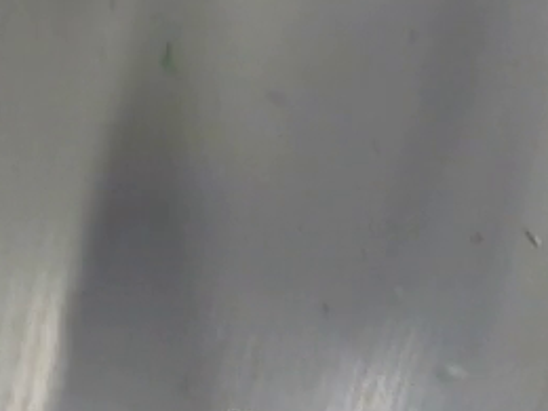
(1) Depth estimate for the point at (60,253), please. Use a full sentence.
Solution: Looking through the camera, the point at (60,253) is about 8.7 in away.
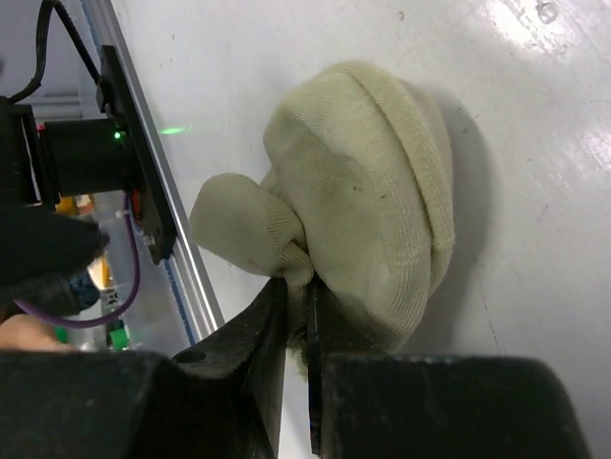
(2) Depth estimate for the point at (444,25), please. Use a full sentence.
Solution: Looking through the camera, the point at (444,25) is about 3.5 in away.
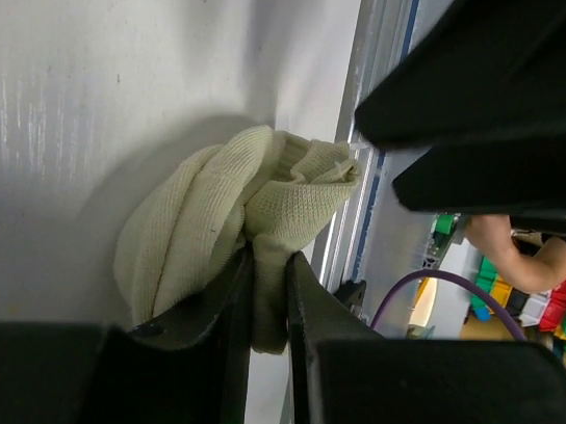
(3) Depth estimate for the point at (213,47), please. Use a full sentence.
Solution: Looking through the camera, the point at (213,47) is about 4.5 in away.
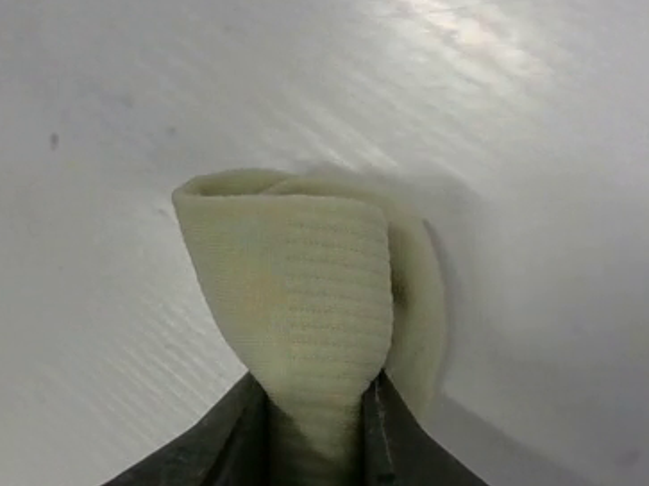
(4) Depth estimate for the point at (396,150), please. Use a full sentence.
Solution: Looking through the camera, the point at (396,150) is about 6.3 in away.
